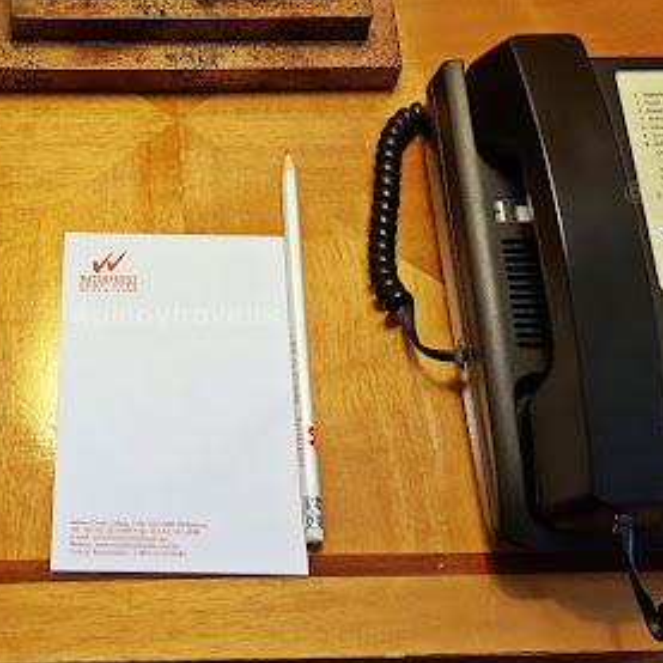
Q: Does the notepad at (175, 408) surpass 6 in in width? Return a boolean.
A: false
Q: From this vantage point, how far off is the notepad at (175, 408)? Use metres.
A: 0.648 m
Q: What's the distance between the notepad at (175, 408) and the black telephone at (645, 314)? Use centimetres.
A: 19.8 cm
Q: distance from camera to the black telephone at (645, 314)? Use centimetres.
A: 59.3 cm
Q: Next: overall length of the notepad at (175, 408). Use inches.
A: 5.8 in
